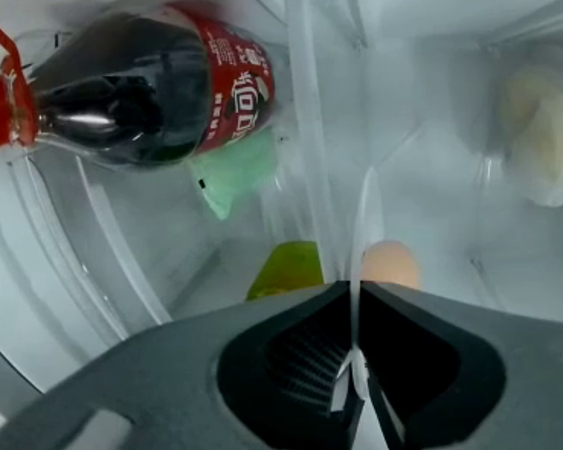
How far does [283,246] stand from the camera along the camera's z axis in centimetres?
40.0

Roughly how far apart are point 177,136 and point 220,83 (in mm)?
41

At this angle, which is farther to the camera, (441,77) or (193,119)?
(441,77)

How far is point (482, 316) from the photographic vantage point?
2.32 inches

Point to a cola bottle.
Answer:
(150, 96)

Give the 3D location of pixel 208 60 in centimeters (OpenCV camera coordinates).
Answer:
(-4.9, -9.1, 11.7)

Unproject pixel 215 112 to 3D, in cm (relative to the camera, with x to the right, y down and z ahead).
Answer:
(-4.4, -6.7, 13.6)

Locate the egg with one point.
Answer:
(391,263)

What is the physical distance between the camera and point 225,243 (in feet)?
1.61

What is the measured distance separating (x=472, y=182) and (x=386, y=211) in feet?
0.53

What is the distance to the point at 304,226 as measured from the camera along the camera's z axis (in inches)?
16.54

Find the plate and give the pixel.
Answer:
(368, 217)

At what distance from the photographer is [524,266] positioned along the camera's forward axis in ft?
0.94

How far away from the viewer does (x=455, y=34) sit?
0.565 feet

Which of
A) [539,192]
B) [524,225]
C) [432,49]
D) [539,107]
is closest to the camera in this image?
[539,107]

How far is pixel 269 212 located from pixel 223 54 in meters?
0.31

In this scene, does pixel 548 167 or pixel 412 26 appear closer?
pixel 548 167

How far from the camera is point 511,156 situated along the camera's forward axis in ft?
0.61

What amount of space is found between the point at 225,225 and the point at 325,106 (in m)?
0.29

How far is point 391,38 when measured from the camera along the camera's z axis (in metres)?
0.22
